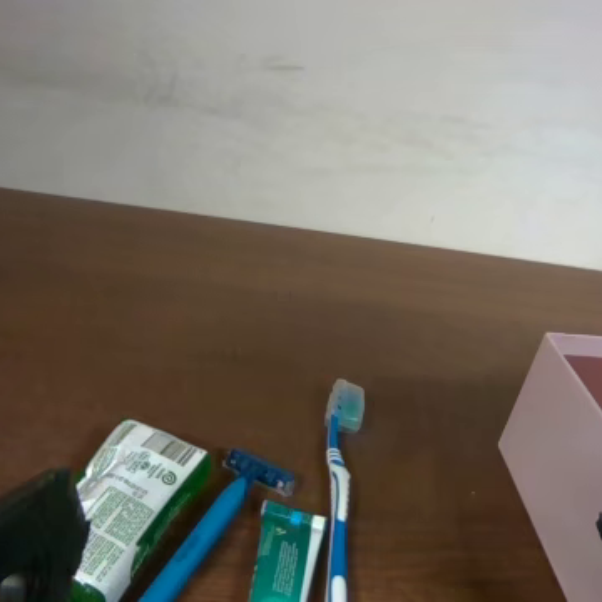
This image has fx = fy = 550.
Of the toothbrush at (345, 407) and the green packet at (141, 482), the one the claw is nearest to is the green packet.
From where the picture was taken, the toothpaste tube at (293, 529) is about 271 millimetres away.
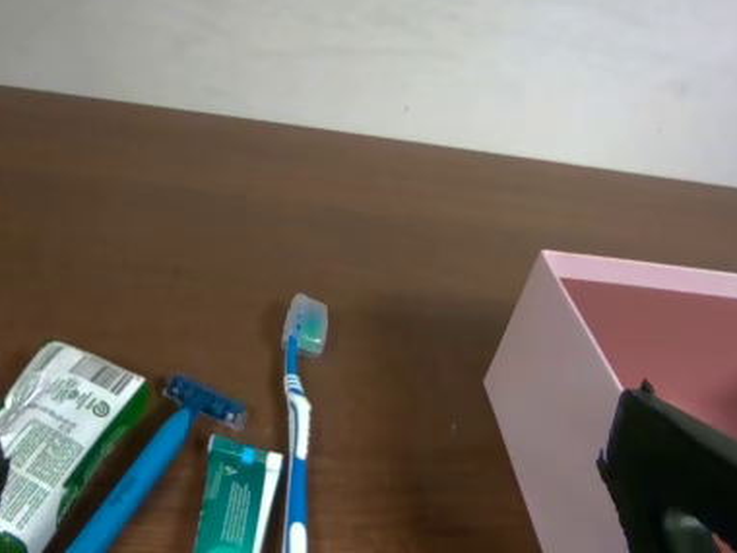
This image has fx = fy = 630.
Of the blue razor at (202, 400) and the toothbrush at (305, 326), the one the claw is nearest to is the blue razor.
From where the picture was taken, the green packet at (245, 466) is about 273 millimetres away.
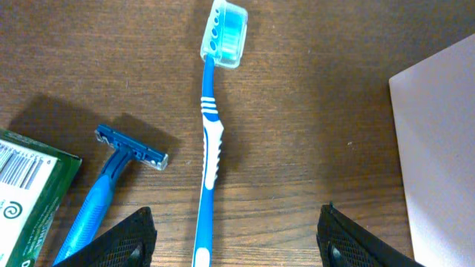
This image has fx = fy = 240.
Of the toothbrush at (226, 26) and the blue razor at (130, 149), the one the claw is nearest to is the blue razor.
